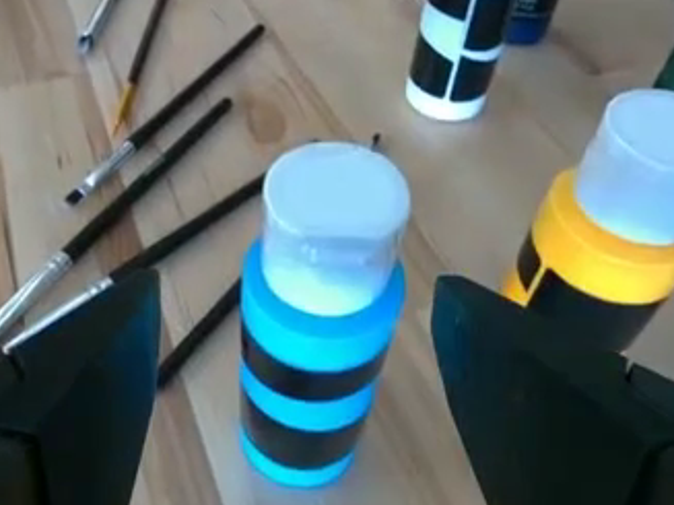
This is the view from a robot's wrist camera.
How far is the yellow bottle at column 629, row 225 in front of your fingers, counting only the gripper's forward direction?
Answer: 1.2 inches
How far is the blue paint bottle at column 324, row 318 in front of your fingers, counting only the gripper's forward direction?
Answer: 0.7 inches
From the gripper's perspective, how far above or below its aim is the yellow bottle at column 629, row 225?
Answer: up: 0.1 inches
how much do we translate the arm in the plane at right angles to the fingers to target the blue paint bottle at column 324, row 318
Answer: right: 0.2 inches, down: 0.4 inches
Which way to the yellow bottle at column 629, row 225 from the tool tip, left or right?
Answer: right
